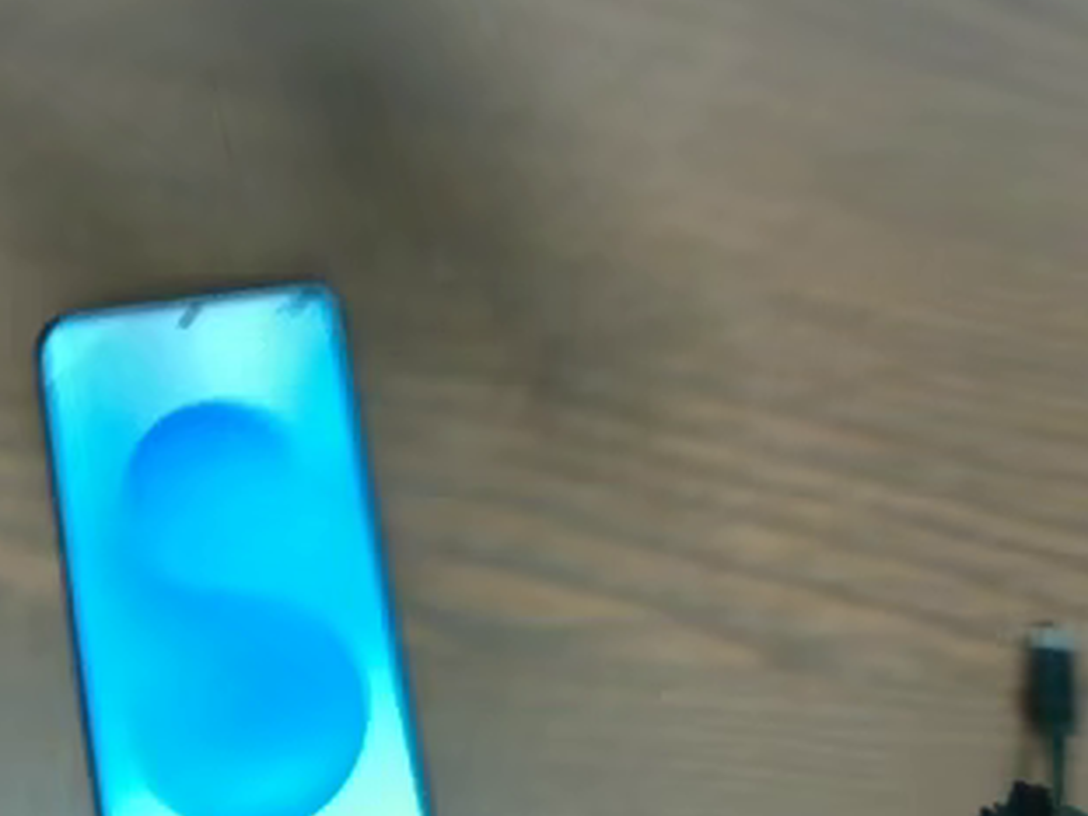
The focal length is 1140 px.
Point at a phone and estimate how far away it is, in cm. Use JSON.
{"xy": [253, 754], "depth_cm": 26.3}
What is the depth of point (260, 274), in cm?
29.7
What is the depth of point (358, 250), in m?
0.304
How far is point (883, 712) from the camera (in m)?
0.304
